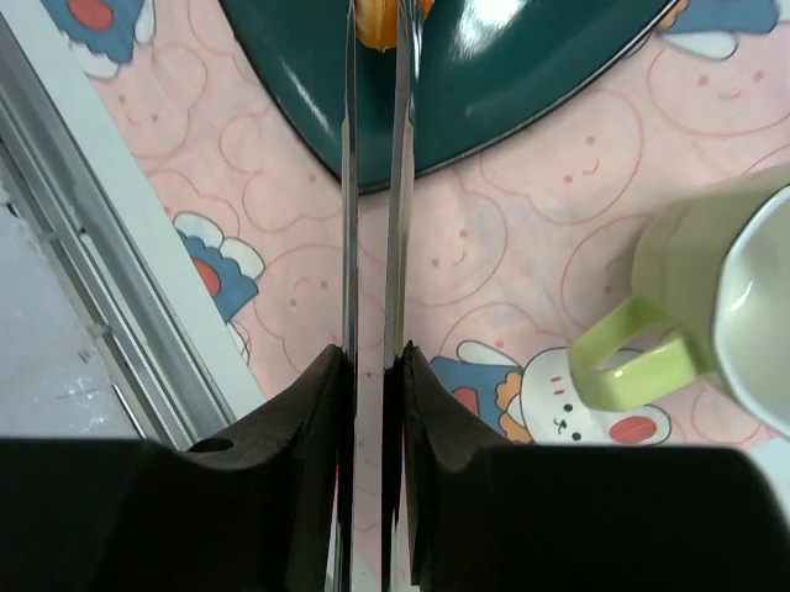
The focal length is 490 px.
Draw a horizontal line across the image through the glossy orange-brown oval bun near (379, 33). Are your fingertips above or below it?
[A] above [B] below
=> B
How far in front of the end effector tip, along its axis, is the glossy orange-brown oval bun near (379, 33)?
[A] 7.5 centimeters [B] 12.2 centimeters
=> B
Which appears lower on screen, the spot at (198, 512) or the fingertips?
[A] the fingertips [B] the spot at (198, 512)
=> B
